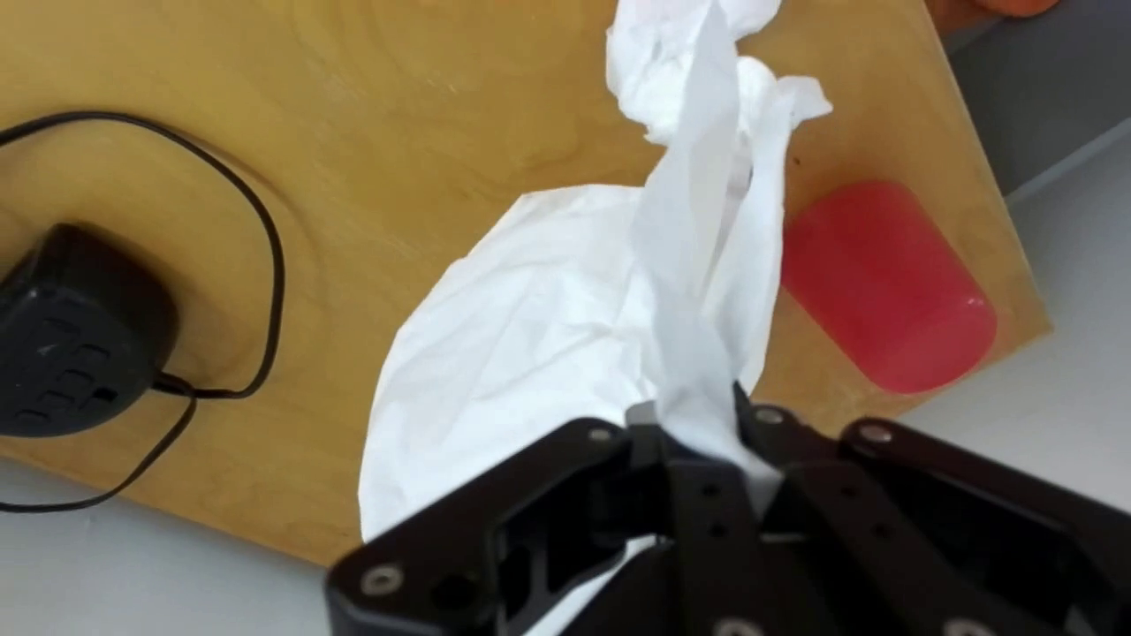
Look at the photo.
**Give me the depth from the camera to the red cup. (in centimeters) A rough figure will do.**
It's roughly 28 cm from the lens.

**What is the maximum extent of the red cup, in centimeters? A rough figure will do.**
Probably 10 cm.

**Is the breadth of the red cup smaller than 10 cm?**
yes

